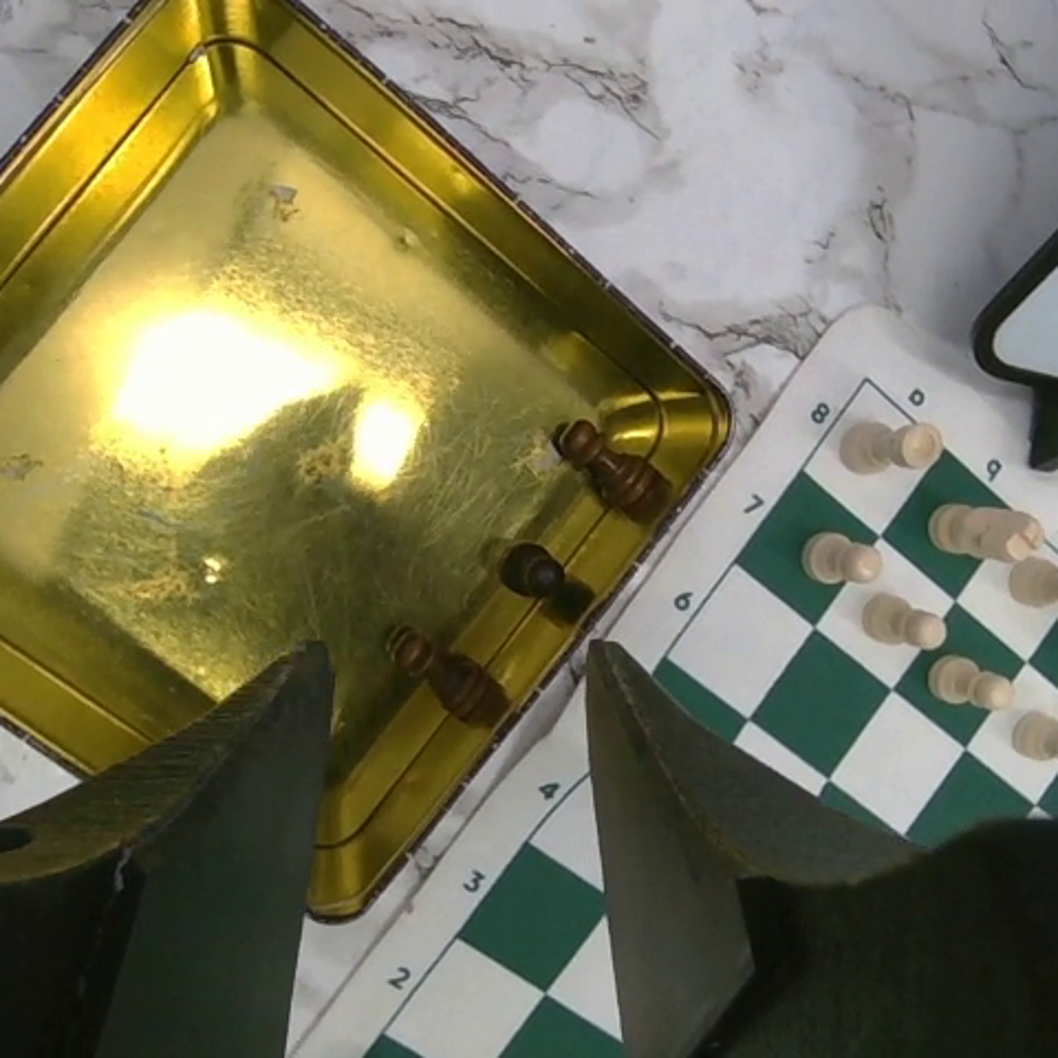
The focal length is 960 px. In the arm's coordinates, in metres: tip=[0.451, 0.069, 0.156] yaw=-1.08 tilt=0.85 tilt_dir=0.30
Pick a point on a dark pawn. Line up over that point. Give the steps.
Dark pawn: pixel (470, 695)
Where the gripper would land: (376, 586)
Error right in the picture ≈ 0.023 m
Error up in the picture ≈ -0.028 m
Picture right, in the arm's axes = (cos(yaw), sin(yaw)) = (cos(-1.08), sin(-1.08)) = (0.471, -0.882)
Picture up, in the arm's axes = (-sin(yaw), cos(yaw)) = (0.882, 0.471)
Move = error right * picture right + error up * picture up = 0.023 * (0.471, -0.882) + (-0.028) * (0.882, 0.471) = (-0.014, -0.033) m
Goal = tip + move = (0.451, 0.069) + (-0.014, -0.033) = (0.437, 0.036) m
Distance to move = sqrt((-0.014)^2 + (-0.033)^2) = 0.036 m
Lined up to begin with (within 0.02 m)? 0.036 >= 0.02, so no
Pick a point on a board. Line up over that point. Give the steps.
Board: pixel (477, 981)
Where the gripper would land: (376, 586)
Error right in the picture ≈ 0.031 m
Error up in the picture ≈ -0.126 m
Picture right, in the arm's axes = (cos(yaw), sin(yaw)) = (cos(-1.08), sin(-1.08)) = (0.471, -0.882)
Picture up, in the arm's axes = (-sin(yaw), cos(yaw)) = (0.882, 0.471)
Move = error right * picture right + error up * picture up = 0.031 * (0.471, -0.882) + (-0.126) * (0.882, 0.471) = (-0.097, -0.087) m
Goal = tip + move = (0.451, 0.069) + (-0.097, -0.087) = (0.354, -0.018) m
Distance to move = sqrt((-0.097)^2 + (-0.087)^2) = 0.130 m
Lined up to begin with (within 0.02 m)? 0.130 >= 0.02, so no
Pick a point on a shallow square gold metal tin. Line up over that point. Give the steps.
Shallow square gold metal tin: pixel (159, 452)
Where the gripper would land: (376, 586)
Error right in the picture ≈ -0.059 m
Error up in the picture ≈ 0.037 m
Picture right, in the arm's axes = (cos(yaw), sin(yaw)) = (cos(-1.08), sin(-1.08)) = (0.471, -0.882)
Picture up, in the arm's axes = (-sin(yaw), cos(yaw)) = (0.882, 0.471)
Move = error right * picture right + error up * picture up = -0.059 * (0.471, -0.882) + 0.037 * (0.882, 0.471) = (0.005, 0.069) m
Goal = tip + move = (0.451, 0.069) + (0.005, 0.069) = (0.456, 0.138) m
Distance to move = sqrt(0.005^2 + 0.069^2) = 0.069 m
Lined up to begin with (within 0.02 m)? 0.069 >= 0.02, so no
